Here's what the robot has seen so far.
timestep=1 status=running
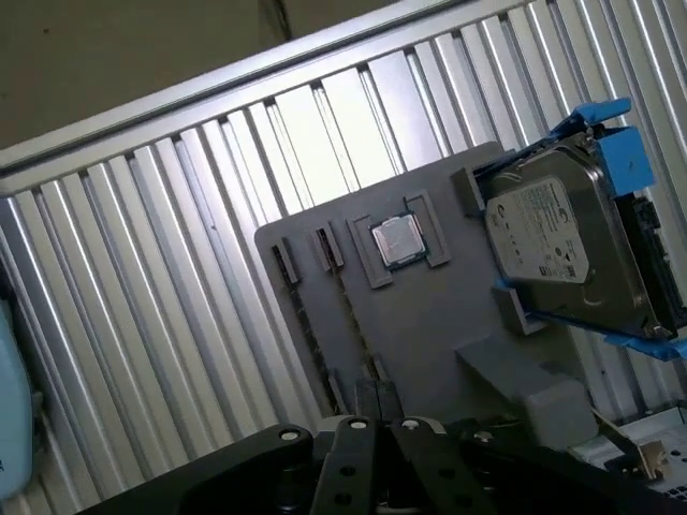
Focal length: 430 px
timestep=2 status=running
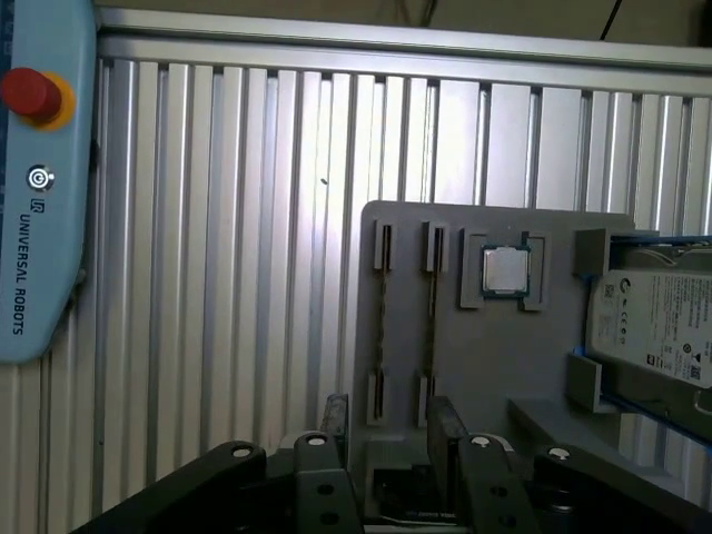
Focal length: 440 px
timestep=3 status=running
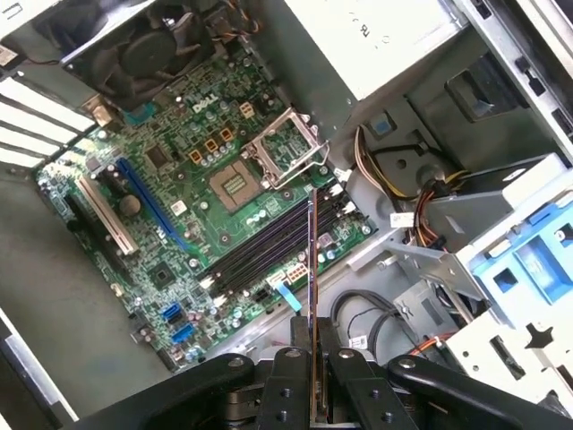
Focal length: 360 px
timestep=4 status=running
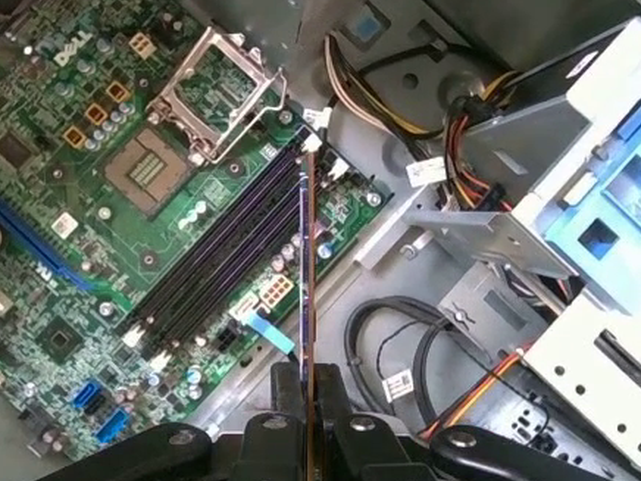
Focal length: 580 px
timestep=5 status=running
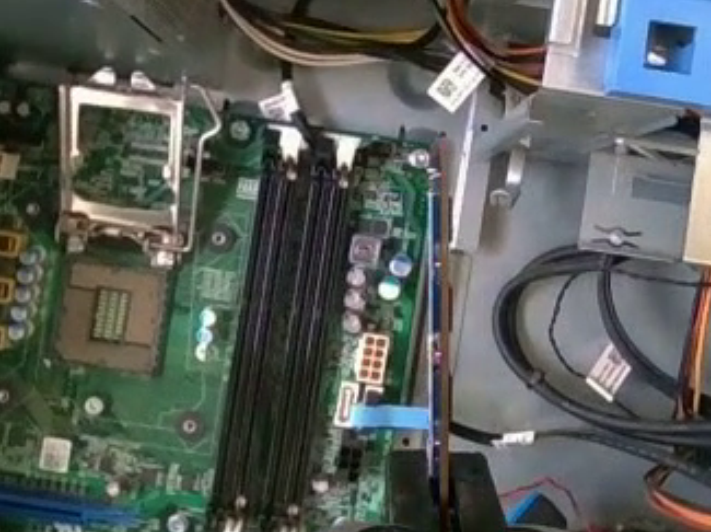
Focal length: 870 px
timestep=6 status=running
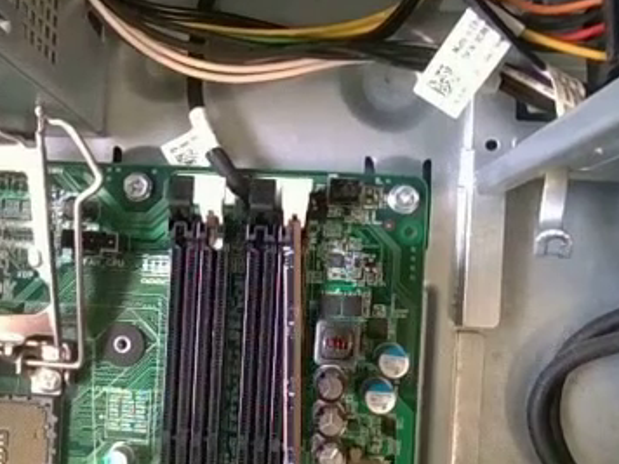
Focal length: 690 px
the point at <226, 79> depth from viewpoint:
19.0 centimeters
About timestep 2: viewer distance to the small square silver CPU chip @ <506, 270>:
31.4 centimeters
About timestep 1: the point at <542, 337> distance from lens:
33.5 centimeters
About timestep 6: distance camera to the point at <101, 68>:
19.2 centimeters
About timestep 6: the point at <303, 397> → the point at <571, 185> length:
9.8 centimeters
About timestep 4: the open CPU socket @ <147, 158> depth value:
33.5 centimeters
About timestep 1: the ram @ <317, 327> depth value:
33.1 centimeters
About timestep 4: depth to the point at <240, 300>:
34.6 centimeters
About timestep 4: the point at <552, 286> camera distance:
28.0 centimeters
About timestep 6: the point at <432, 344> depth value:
19.4 centimeters
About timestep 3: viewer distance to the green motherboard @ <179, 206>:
34.6 centimeters
